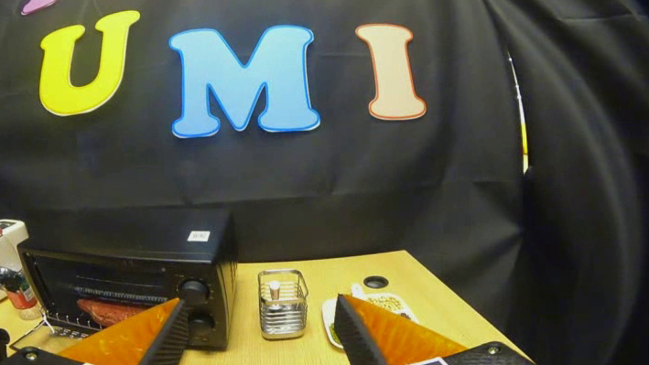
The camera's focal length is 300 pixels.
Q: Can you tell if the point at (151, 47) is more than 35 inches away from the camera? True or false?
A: false
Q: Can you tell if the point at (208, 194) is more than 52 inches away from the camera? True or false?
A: false
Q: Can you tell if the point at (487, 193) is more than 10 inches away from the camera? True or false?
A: true
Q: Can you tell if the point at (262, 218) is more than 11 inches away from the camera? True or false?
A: true
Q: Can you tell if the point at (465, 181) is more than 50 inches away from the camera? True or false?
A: false
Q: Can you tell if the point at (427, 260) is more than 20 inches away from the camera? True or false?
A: true
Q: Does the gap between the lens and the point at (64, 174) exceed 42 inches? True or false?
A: false
